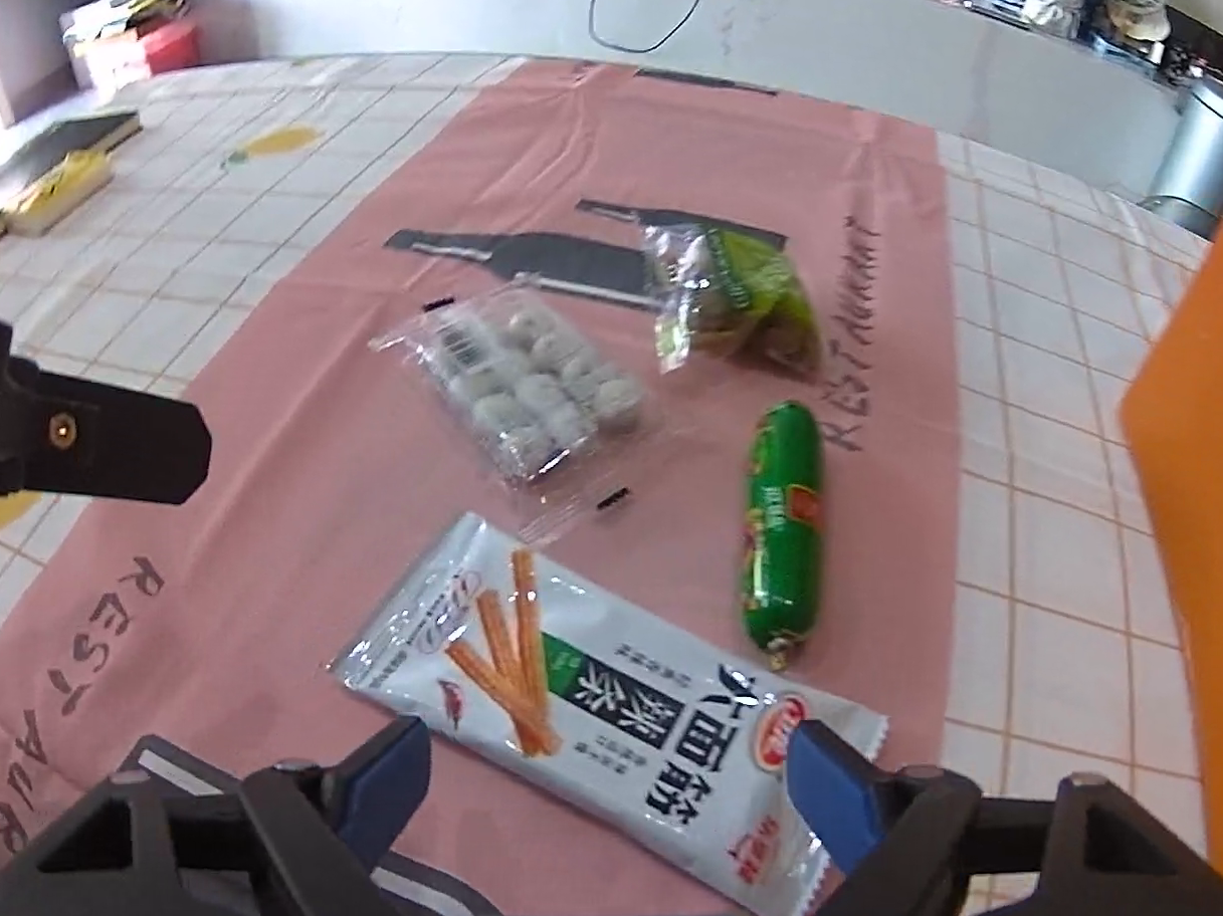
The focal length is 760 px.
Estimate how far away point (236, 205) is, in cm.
34.5
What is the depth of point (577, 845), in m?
0.17
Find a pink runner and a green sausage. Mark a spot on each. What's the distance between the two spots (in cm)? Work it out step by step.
Pink runner: at (240, 438), depth ≈ 24.6 cm
Green sausage: at (782, 519), depth ≈ 20.8 cm
Offset across the image ≈ 18.4 cm
Depth offset = 24.6 - 20.8 = 3.8 cm
Total distance = sqrt(offset across the image^2 + depth offset^2) = sqrt(18.4^2 + 3.8^2) = 18.8 cm
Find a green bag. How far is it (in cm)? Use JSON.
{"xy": [733, 299], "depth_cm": 24.6}
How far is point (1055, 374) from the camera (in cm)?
28.4
